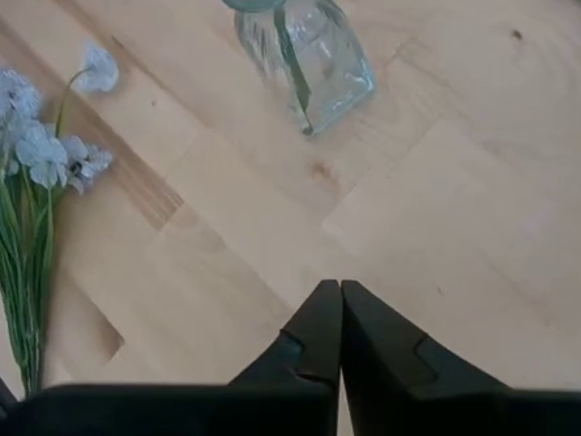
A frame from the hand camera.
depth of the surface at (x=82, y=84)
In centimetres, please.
29.4 centimetres

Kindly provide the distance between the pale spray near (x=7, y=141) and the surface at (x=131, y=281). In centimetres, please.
11.5 centimetres

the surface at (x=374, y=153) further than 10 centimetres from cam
Yes

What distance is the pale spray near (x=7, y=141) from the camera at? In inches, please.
10.4 inches

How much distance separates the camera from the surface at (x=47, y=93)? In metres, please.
0.313 metres

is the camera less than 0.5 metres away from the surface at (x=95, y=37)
Yes

